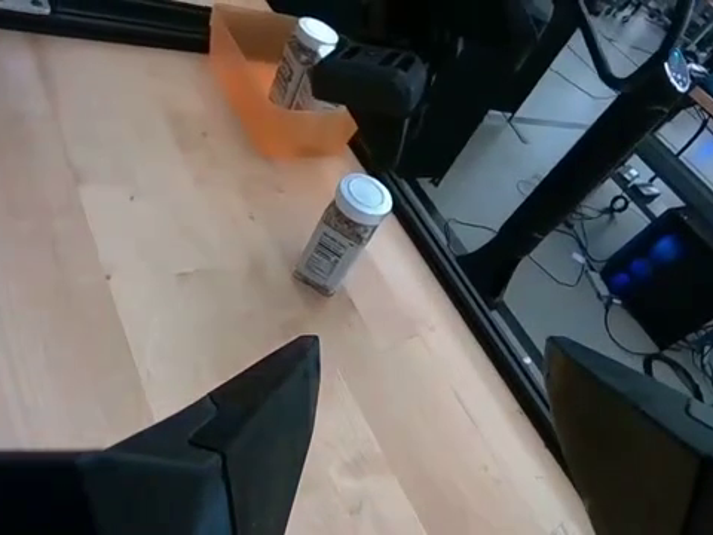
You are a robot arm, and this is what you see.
Input: I need the width of the white-lidded spice jar at x=358, y=210. Tell me briefly.
Output: Around 4.1 centimeters, I'd say.
Input: What's the range from the camera to the white-lidded spice jar at x=358, y=210? Tell me briefly.
Output: 36.1 centimeters from the camera.
